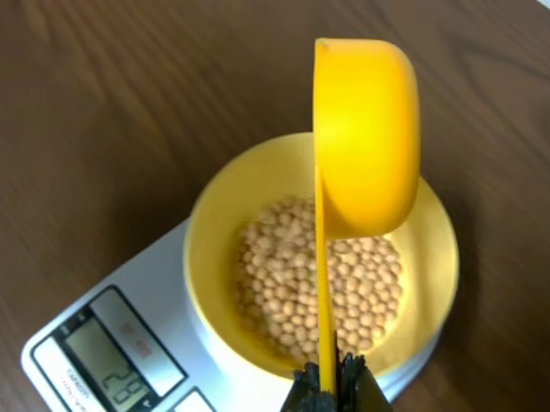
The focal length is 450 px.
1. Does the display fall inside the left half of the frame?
Yes.
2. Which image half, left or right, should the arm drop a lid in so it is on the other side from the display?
Right.
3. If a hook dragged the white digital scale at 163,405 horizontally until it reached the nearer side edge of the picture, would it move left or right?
Left.
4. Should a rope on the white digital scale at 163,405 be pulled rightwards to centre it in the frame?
Yes.
